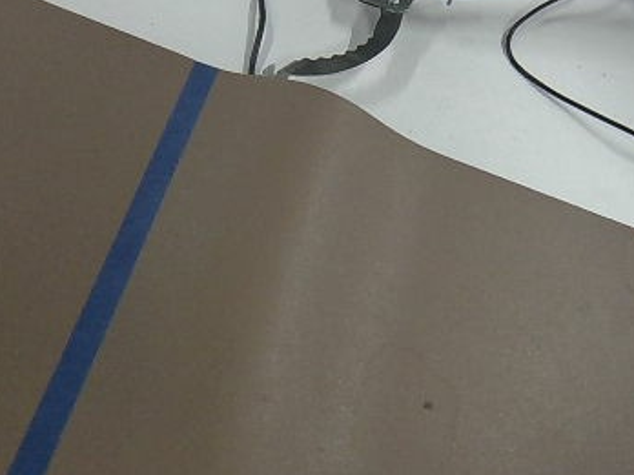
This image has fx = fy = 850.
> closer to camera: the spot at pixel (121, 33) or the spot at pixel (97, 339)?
The spot at pixel (97, 339) is nearer.
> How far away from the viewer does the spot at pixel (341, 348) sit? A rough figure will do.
Approximately 31 centimeters.
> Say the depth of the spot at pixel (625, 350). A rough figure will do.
Looks like 34 centimeters.
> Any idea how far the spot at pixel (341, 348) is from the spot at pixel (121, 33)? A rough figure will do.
Looks like 16 centimeters.
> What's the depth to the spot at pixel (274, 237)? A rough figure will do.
Maybe 33 centimeters.
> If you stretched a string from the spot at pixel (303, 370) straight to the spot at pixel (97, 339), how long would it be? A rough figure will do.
Approximately 7 centimeters.
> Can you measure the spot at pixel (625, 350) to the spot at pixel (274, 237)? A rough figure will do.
It comes to 15 centimeters.
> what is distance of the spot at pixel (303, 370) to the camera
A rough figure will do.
It's about 30 centimeters away.
